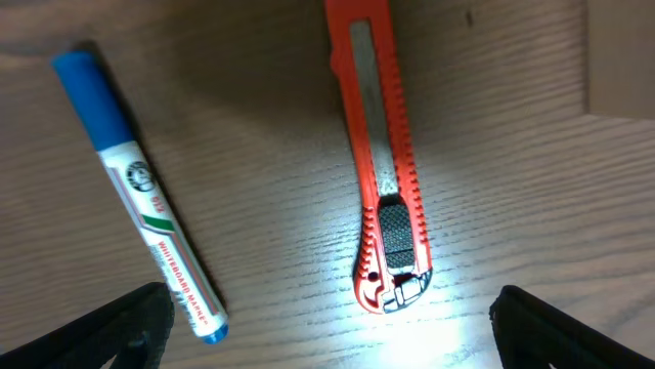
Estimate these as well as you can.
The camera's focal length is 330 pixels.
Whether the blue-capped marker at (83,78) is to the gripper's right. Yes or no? No
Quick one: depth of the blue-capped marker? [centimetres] Roughly 12.8 centimeters
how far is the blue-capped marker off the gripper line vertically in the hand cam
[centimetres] 5.3 centimeters up
